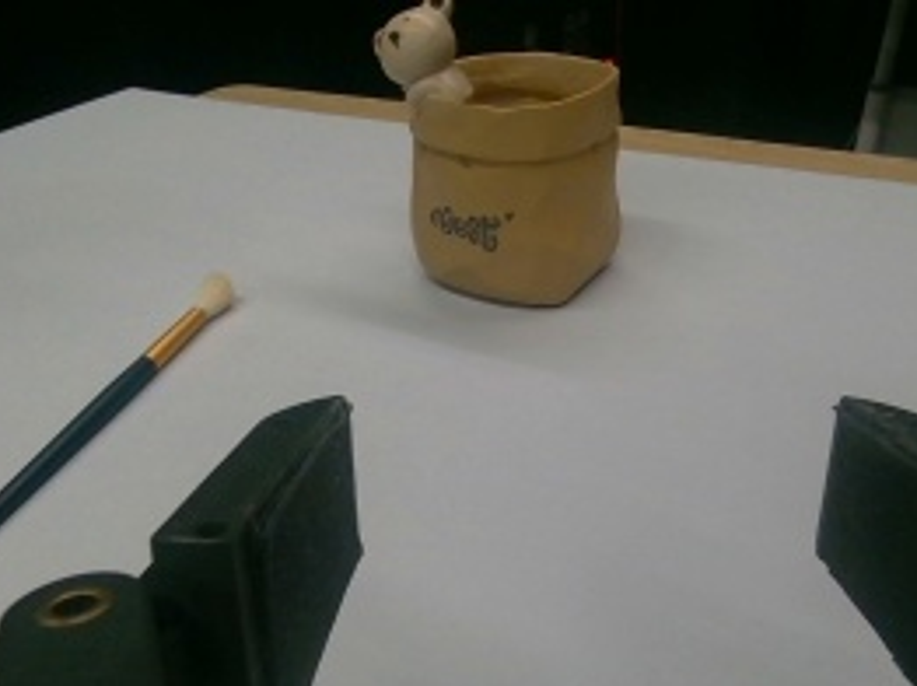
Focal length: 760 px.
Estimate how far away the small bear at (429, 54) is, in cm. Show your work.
True size: about 2.7 cm
Edge pixels: (382, 66), (457, 47)
Size in pixels = sqrt((457 - 382)^2 + (66 - 47)^2) = 77 px
Depth = focal length * true size / size in pixels = 760 * 2.7 / 77 = 26.6 cm
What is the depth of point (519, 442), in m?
0.235
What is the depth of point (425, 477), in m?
0.225
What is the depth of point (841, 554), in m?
0.096
